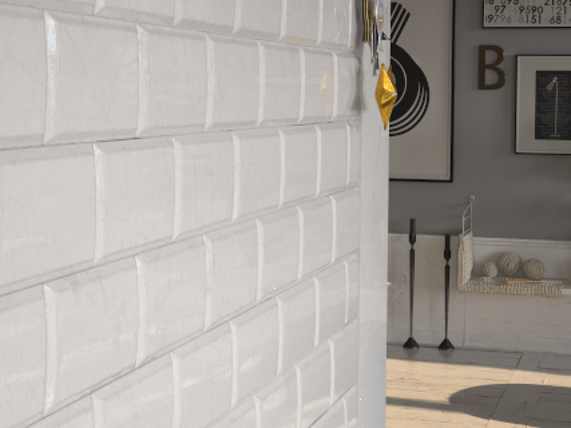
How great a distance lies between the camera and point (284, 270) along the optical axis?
1711mm

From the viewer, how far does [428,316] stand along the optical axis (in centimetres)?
649

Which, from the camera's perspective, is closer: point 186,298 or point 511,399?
point 186,298

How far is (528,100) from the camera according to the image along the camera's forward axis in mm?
6194

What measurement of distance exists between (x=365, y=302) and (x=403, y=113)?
428cm

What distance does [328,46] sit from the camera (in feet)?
6.27

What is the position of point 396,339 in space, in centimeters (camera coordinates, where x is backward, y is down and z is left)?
(-654, 68, -61)

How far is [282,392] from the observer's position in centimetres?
173

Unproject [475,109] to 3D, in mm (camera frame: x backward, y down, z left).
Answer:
(-6307, -564, -1021)

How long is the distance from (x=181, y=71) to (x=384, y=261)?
44.0 inches

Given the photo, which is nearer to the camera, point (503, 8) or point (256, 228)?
point (256, 228)

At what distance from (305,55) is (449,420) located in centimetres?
347

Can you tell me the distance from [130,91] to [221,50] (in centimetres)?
27

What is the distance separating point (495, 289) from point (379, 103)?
419cm

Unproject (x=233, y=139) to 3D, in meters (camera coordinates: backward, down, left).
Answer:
(-1.50, -0.09, 0.07)

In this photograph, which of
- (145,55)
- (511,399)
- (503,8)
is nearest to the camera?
(145,55)

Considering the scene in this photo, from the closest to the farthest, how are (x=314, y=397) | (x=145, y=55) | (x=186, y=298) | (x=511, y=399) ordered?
(x=145, y=55) < (x=186, y=298) < (x=314, y=397) < (x=511, y=399)

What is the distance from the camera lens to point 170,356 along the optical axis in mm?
1337

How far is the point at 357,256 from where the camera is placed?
216cm

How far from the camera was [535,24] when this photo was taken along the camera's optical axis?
6.14 meters

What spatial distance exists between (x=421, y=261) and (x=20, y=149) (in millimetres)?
5561

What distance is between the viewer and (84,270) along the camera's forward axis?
1133mm

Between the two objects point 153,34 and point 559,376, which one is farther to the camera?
point 559,376
